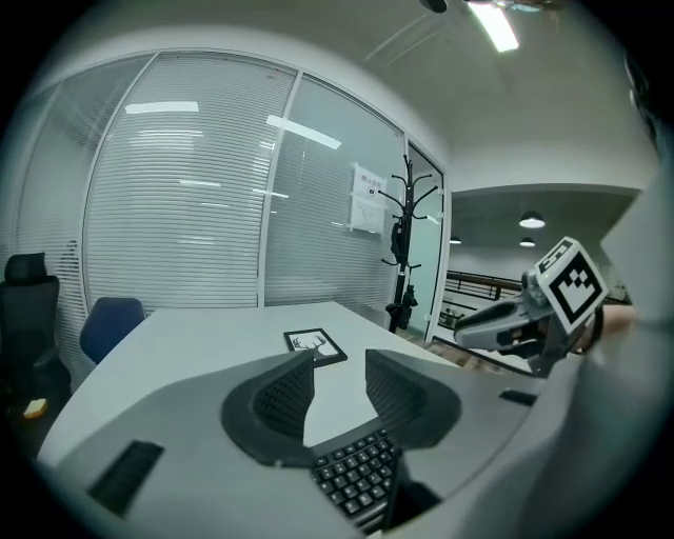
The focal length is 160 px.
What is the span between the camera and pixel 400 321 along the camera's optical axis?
0.918m

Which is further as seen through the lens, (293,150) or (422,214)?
(422,214)

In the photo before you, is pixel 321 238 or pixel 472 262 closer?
pixel 321 238

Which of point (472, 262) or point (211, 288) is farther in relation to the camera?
point (472, 262)

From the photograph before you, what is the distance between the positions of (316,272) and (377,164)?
97.1 cm

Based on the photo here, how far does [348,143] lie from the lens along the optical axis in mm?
953

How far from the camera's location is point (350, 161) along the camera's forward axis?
98.1 cm

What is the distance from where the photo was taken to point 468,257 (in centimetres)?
423.3

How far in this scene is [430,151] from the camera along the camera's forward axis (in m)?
1.494

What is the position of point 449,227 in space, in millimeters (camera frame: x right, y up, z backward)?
(1457, 548, -1805)

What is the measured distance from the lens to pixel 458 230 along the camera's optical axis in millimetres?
4216

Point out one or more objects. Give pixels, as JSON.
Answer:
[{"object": "keys", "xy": [355, 476]}]

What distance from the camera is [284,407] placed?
0.237 ft

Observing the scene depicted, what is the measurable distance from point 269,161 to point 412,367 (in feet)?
3.278

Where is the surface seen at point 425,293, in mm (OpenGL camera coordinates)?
(1087, -296, -1813)

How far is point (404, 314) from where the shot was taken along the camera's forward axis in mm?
899

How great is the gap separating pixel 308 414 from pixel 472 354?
2.412 meters

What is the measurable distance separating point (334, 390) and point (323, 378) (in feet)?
0.152
